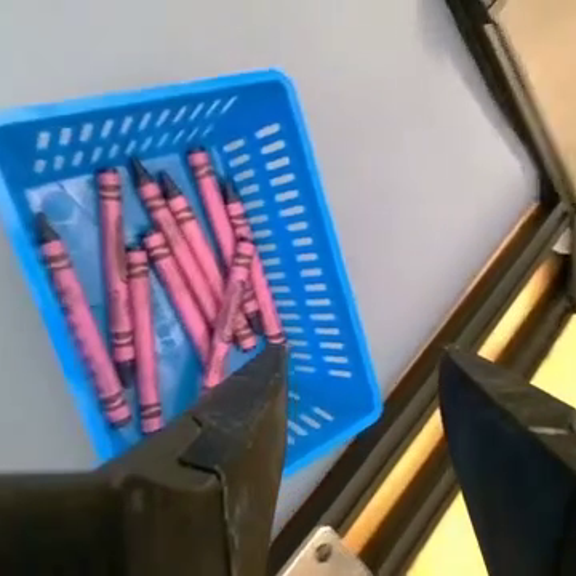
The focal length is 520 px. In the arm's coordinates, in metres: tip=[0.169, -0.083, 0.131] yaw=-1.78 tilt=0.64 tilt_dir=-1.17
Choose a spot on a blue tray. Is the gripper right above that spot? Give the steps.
Blue tray: pixel (192, 274)
Where the gripper would land: (172, 325)
Error right in the image: about 0.007 m
Error up in the image: about 0.023 m
Image right, in the arm's axes = (cos(yaw), sin(yaw)) = (cos(-1.78), sin(-1.78)) = (-0.208, -0.978)
Image up, in the arm's axes = (-sin(yaw), cos(yaw)) = (0.978, -0.208)
Move = error right * image right + error up * image up = 0.007 * (-0.208, -0.978) + 0.023 * (0.978, -0.208) = (0.021, -0.012) m
New position = tip + move = (0.169, -0.083) + (0.021, -0.012) = (0.190, -0.095) m
Distance to move = sqrt(0.021^2 + (-0.012)^2) = 0.024 m
Lined up (within 0.02 m)? 0.024 >= 0.02, so no
